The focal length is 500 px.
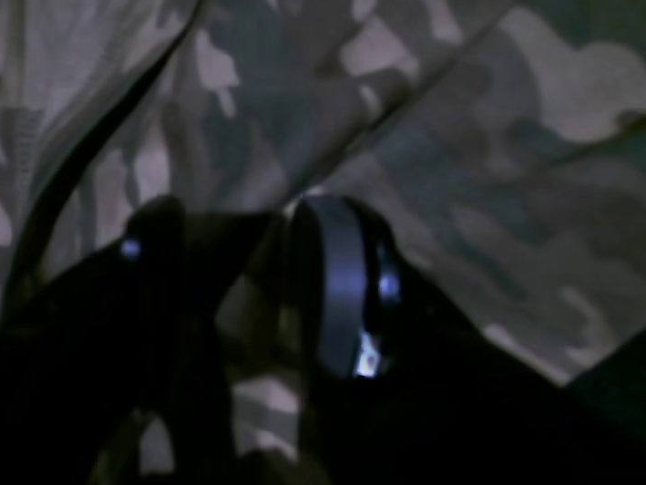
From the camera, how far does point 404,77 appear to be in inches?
5.15

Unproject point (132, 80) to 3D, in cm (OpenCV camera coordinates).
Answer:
(-5.3, -4.5, 13.3)

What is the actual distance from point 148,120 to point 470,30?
0.09 meters

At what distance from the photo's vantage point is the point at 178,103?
0.435 feet

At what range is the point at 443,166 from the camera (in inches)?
5.12

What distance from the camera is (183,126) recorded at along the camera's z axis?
5.14 inches

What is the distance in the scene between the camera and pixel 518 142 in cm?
13.2

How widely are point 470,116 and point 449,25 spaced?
24 mm

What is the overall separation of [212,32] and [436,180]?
0.239 ft

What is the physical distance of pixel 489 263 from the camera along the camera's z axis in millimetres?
126

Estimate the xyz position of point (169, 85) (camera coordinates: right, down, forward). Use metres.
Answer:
(-0.042, -0.043, 0.134)

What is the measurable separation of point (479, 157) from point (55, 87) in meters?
0.12

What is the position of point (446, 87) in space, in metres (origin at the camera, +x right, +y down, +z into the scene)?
(0.030, -0.039, 0.133)

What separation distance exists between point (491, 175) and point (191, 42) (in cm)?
8.7

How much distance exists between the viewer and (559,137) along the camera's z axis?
0.436 feet

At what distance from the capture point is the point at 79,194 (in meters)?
0.13

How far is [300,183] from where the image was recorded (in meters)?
0.12

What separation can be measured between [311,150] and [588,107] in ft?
0.23
